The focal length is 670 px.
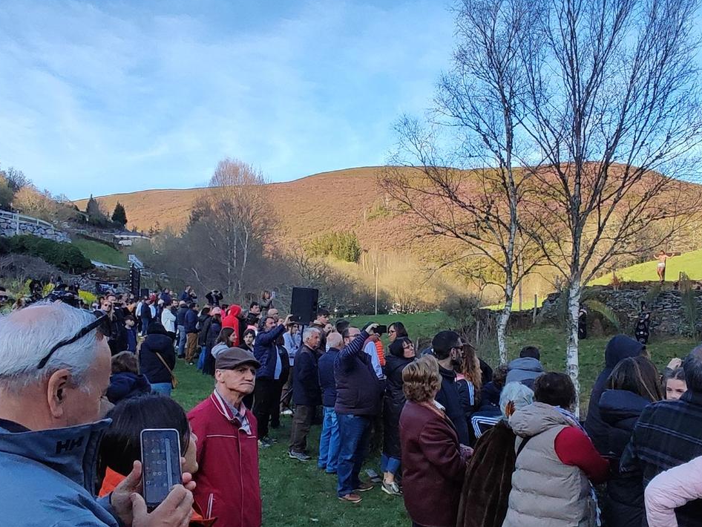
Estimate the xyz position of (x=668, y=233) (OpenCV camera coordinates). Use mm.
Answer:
(6882, -609, 14312)

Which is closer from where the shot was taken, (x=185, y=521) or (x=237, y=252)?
(x=185, y=521)

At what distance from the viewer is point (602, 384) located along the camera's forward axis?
12.6 ft

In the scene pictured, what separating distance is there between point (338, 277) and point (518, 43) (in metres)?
39.0

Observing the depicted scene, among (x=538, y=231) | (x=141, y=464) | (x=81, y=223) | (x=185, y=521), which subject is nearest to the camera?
(x=185, y=521)

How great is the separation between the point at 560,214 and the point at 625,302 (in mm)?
13371

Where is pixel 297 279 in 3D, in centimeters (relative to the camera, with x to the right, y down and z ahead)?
(-405, 143, 5255)

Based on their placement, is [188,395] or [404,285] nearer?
[188,395]

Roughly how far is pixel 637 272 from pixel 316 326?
100 feet

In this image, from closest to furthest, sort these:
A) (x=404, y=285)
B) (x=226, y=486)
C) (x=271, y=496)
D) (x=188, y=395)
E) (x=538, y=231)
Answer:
1. (x=226, y=486)
2. (x=271, y=496)
3. (x=188, y=395)
4. (x=538, y=231)
5. (x=404, y=285)

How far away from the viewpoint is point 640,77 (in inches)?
517

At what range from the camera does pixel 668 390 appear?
4.00m

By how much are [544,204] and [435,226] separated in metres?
2.53

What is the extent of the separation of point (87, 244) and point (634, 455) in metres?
64.8

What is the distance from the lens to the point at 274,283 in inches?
2073

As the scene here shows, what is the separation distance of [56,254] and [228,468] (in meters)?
45.8

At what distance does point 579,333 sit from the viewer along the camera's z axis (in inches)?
949

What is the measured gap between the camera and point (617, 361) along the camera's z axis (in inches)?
175

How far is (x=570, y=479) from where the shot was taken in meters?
3.26

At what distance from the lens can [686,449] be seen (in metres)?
2.85

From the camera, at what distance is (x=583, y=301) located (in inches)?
974

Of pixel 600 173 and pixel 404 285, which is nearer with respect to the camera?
pixel 600 173

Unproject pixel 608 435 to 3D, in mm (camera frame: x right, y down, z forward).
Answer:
(1434, 960, 3574)
